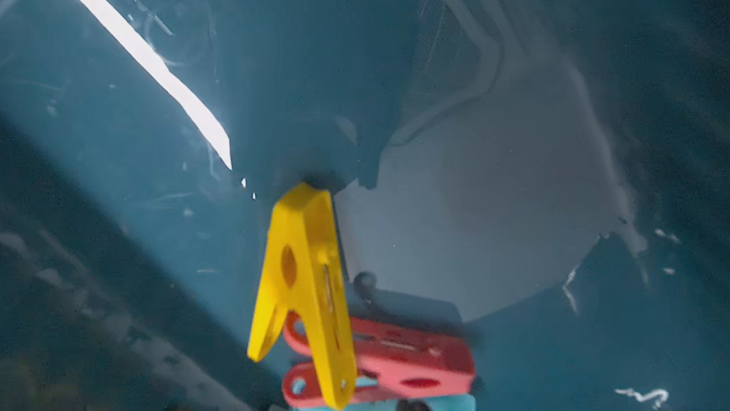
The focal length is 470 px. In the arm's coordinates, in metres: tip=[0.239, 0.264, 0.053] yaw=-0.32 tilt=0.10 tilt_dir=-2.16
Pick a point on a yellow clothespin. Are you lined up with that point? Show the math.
Yellow clothespin: pixel (301, 285)
Going straight down, the gripper lands at: (304, 327)
Offset right in the image ≈ -0.001 m
Offset up in the image ≈ 0.008 m
Image right, in the arm's axes = (cos(yaw), sin(yaw)) = (cos(-0.32), sin(-0.32)) = (0.949, -0.315)
Image up, in the arm's axes = (-sin(yaw), cos(yaw)) = (0.315, 0.949)
Move = offset right × image right + offset up × image up = -0.001 × (0.949, -0.315) + 0.008 × (0.315, 0.949) = (0.002, 0.008) m
New position = tip + move = (0.239, 0.264) + (0.002, 0.008) = (0.241, 0.272) m
Length of the move = √(0.002² + 0.008²) = 0.008 m
Lined up (within 0.02 m)? 0.008 < 0.02, so yes
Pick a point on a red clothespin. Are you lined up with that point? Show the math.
Red clothespin: pixel (417, 364)
Going straight down, the gripper lands at: (304, 327)
Offset right in the image ≈ 0.032 m
Offset up in the image ≈ -0.026 m
Image right, in the arm's axes = (cos(yaw), sin(yaw)) = (cos(-0.32), sin(-0.32)) = (0.949, -0.315)
Image up, in the arm's axes = (-sin(yaw), cos(yaw)) = (0.315, 0.949)
Move = offset right × image right + offset up × image up = 0.032 × (0.949, -0.315) + (-0.026) × (0.315, 0.949) = (0.022, -0.035) m
New position = tip + move = (0.239, 0.264) + (0.022, -0.035) = (0.261, 0.229) m
Length of the move = √(0.022² + (-0.035)²) = 0.041 m
Lined up (within 0.02 m)? 0.041 ≥ 0.02, so no
